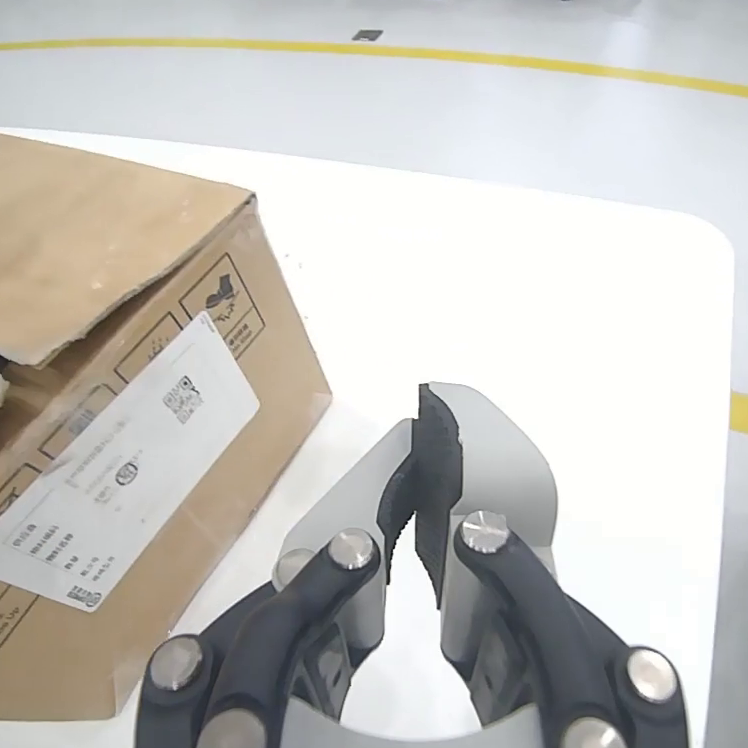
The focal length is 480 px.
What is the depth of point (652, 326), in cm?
36.1
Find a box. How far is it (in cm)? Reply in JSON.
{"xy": [62, 373], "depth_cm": 17.4}
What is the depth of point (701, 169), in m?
1.407
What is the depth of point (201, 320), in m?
0.214
